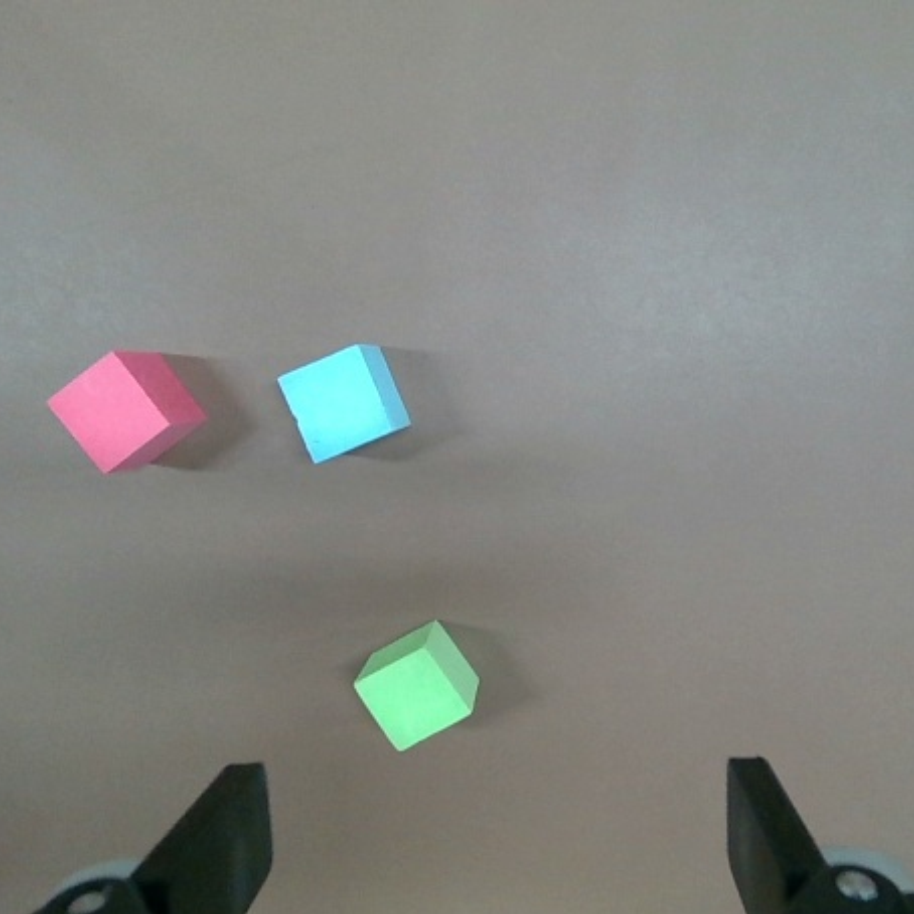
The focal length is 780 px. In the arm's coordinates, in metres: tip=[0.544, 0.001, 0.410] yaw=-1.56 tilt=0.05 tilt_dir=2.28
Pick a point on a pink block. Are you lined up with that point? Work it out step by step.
Pink block: at (129, 407)
Where the gripper would land: (555, 483)
Error right in the picture ~ -0.275 m
Error up in the picture ~ 0.062 m
Picture right, in the arm's axes = (cos(yaw), sin(yaw)) = (cos(-1.56), sin(-1.56)) = (0.011, -1.000)
Picture up, in the arm's axes = (-sin(yaw), cos(yaw)) = (1.000, 0.011)
Move = error right * picture right + error up * picture up = -0.275 * (0.011, -1.000) + 0.062 * (1.000, 0.011) = (0.059, 0.276) m
Goal = tip + move = (0.544, 0.001) + (0.059, 0.276) = (0.603, 0.277) m
Distance to move = sqrt(0.059**2 + 0.276**2) = 0.282 m
Lined up (within 0.02 m)? 0.282 >= 0.02, so no
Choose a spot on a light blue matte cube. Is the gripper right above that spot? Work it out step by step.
Light blue matte cube: at (343, 401)
Where the gripper would land: (555, 483)
Error right in the picture ~ -0.134 m
Error up in the picture ~ 0.064 m
Picture right, in the arm's axes = (cos(yaw), sin(yaw)) = (cos(-1.56), sin(-1.56)) = (0.011, -1.000)
Picture up, in the arm's axes = (-sin(yaw), cos(yaw)) = (1.000, 0.011)
Move = error right * picture right + error up * picture up = -0.134 * (0.011, -1.000) + 0.064 * (1.000, 0.011) = (0.063, 0.135) m
Goal = tip + move = (0.544, 0.001) + (0.063, 0.135) = (0.607, 0.136) m
Distance to move = sqrt(0.063**2 + 0.135**2) = 0.149 m
Lined up (within 0.02 m)? 0.149 >= 0.02, so no
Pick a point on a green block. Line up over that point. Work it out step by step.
Green block: at (415, 685)
Where the gripper would land: (555, 483)
Error right in the picture ~ -0.095 m
Error up in the picture ~ -0.129 m
Picture right, in the arm's axes = (cos(yaw), sin(yaw)) = (cos(-1.56), sin(-1.56)) = (0.011, -1.000)
Picture up, in the arm's axes = (-sin(yaw), cos(yaw)) = (1.000, 0.011)
Move = error right * picture right + error up * picture up = -0.095 * (0.011, -1.000) + (-0.129) * (1.000, 0.011) = (-0.130, 0.094) m
Goal = tip + move = (0.544, 0.001) + (-0.130, 0.094) = (0.414, 0.095) m
Distance to move = sqrt((-0.130)**2 + 0.094**2) = 0.160 m
Lined up already (within 0.02 m)? 0.160 >= 0.02, so no
